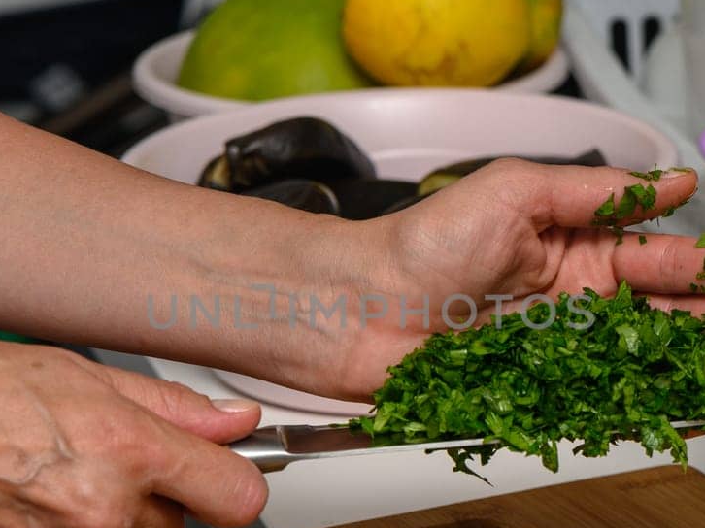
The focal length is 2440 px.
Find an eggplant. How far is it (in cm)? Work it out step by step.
Position in the image: (483, 161)
Edge pixels: (420, 181), (604, 153)
Size in pixels = √((604 - 420)² + (181 - 153)²) = 186 px
Real size ≈ 9.1 cm
Distance from the camera = focal length × real size / size in pixels = 2440 × 9.1 / 186 = 119.4 cm
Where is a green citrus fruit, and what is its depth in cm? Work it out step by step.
Position in the image: (274, 41)
Edge pixels: (180, 69), (340, 22)
Size in pixels = √((340 - 180)² + (69 - 22)²) = 167 px
Real size ≈ 9.5 cm
Distance from the camera = focal length × real size / size in pixels = 2440 × 9.5 / 167 = 138.8 cm
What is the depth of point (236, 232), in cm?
101.3
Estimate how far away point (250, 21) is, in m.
1.390
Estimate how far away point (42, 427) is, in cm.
84.2
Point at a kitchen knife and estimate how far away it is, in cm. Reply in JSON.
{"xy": [349, 440], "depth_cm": 90.4}
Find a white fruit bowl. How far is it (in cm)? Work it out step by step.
Position in the image: (410, 149)
Edge pixels: (130, 163), (652, 126)
Size in pixels = √((652 - 130)² + (163 - 126)²) = 523 px
Real size ≈ 28.1 cm
Distance from the camera = focal length × real size / size in pixels = 2440 × 28.1 / 523 = 131.1 cm
